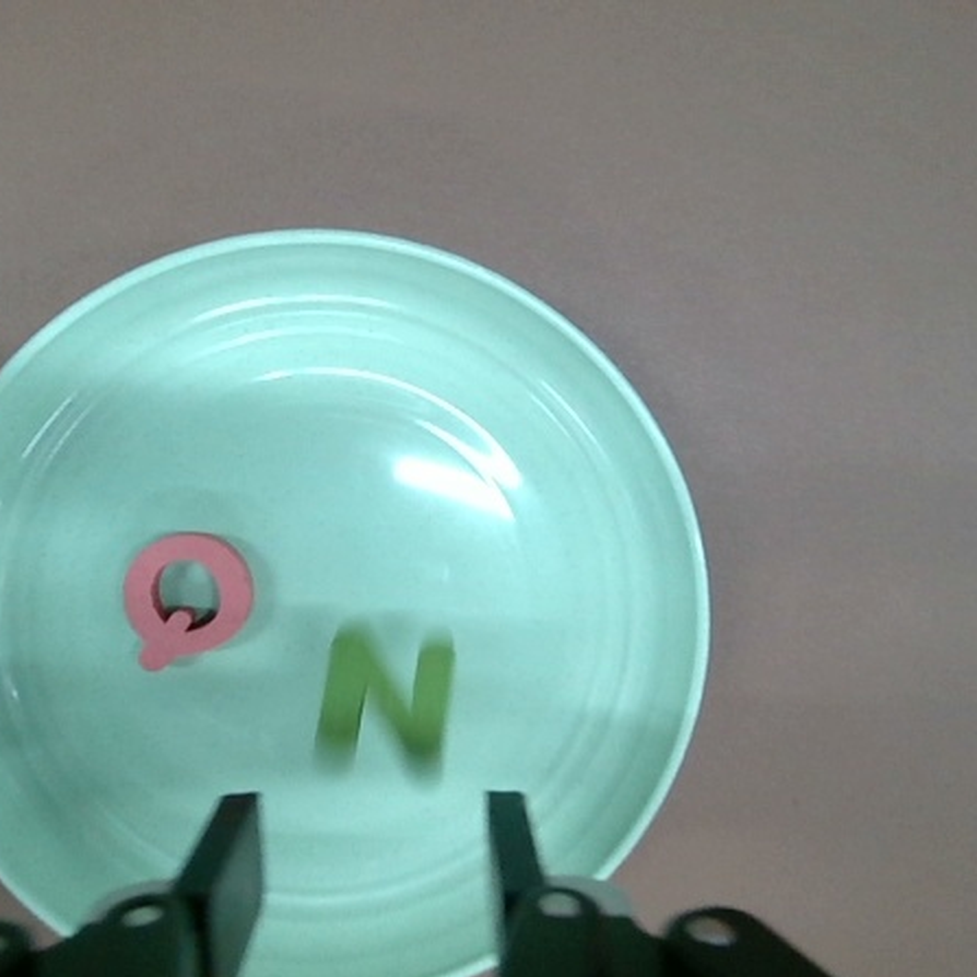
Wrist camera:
[request] With depth held fixed, what translation aligns the gripper with the green plate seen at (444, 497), in inches? Format: JSON Use signs: + is right and up.
[reply] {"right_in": 0.6, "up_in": 2.4}
[request] Compute the distance along the gripper's forward axis from the finger tips to the green plate. Report lengths in inches. Format: JSON
[reply] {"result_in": 2.6}
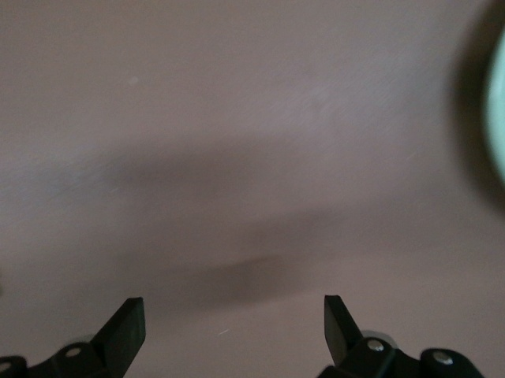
[request] With depth held fixed, what translation aligns the gripper with the green plate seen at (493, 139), in inches? Format: JSON Positive means right and up.
[reply] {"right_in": 6.3, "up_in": 3.5}
[request] Compute the distance along the gripper's forward axis from the finger tips to the green plate. Report lengths in inches. Format: JSON
[reply] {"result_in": 1.3}
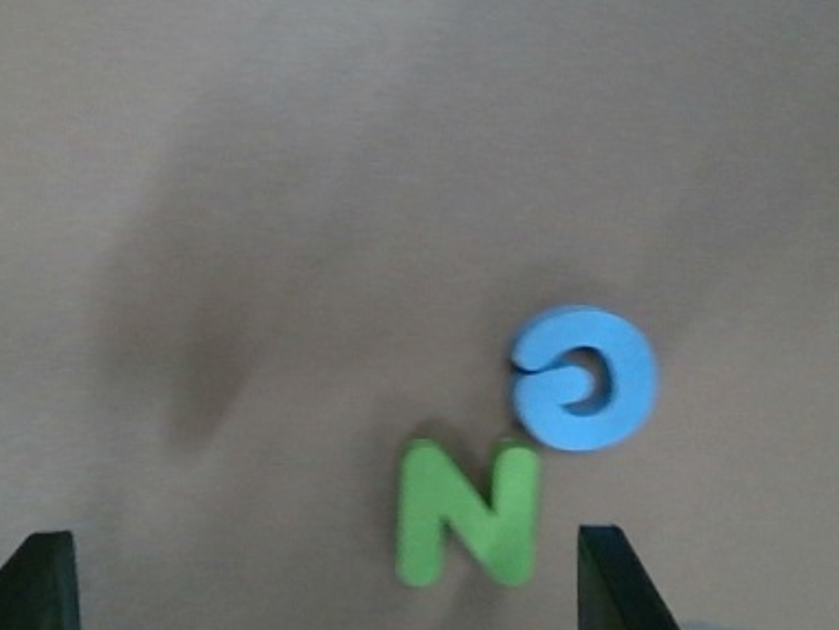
[request] With depth held fixed, what translation aligns the gripper with the blue curled letter, in inches? Format: JSON Positive means right and up.
[reply] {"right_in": 1.9, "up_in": 0.8}
[request] Compute the distance along the gripper's forward axis from the finger tips to the blue curled letter. Report lengths in inches. Format: JSON
[reply] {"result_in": 0.8}
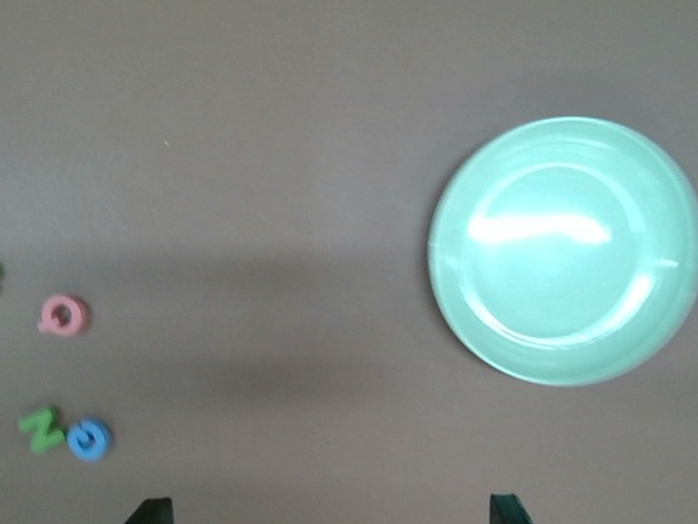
[request] With depth held fixed, what translation aligns the gripper with the green plate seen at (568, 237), in inches? Format: JSON Positive means right and up.
[reply] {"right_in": 6.6, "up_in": 3.4}
[request] Compute the distance along the gripper's forward axis from the finger tips to the green plate. Report lengths in inches. Format: JSON
[reply] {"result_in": 10.0}
